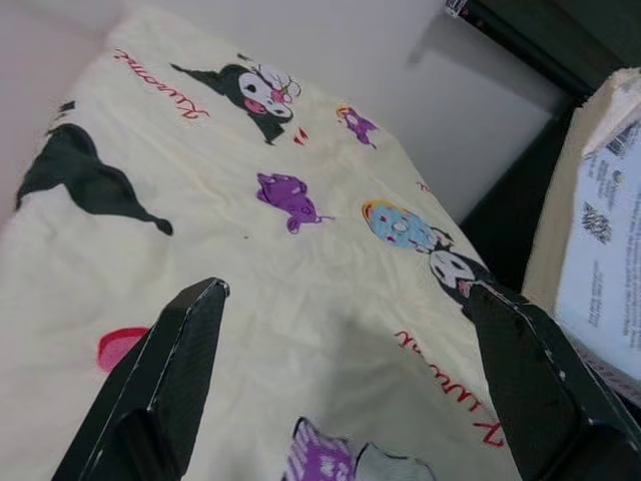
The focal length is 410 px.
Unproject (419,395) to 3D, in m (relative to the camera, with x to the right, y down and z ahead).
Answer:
(0.092, 0.150, 0.383)

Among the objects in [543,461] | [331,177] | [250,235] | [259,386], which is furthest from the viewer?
[331,177]

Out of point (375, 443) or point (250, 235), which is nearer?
point (375, 443)

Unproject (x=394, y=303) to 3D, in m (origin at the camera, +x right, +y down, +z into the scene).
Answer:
(0.085, 0.079, 0.485)

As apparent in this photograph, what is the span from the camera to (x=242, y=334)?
335 mm

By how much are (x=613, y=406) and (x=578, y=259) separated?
0.14m

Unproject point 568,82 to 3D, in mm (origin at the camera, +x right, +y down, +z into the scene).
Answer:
(619, -389, 1011)

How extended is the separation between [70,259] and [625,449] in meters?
0.33

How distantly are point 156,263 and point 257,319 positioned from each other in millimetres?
98

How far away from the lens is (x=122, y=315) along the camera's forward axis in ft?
0.95

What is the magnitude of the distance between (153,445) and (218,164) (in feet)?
1.55

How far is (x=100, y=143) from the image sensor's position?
41.4 centimetres

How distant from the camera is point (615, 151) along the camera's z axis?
223 millimetres

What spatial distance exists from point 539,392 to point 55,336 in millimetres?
278

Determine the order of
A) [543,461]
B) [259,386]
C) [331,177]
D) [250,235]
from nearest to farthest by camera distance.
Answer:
[543,461] → [259,386] → [250,235] → [331,177]

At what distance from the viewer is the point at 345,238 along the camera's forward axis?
54.1 cm

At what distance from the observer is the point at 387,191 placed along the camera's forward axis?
739 mm

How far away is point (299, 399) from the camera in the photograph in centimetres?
31.2

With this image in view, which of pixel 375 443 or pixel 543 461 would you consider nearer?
pixel 543 461

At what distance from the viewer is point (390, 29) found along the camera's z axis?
870 millimetres

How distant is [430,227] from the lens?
713 mm

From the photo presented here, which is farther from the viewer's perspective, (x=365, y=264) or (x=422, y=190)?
(x=422, y=190)

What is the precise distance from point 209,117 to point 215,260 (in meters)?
0.29
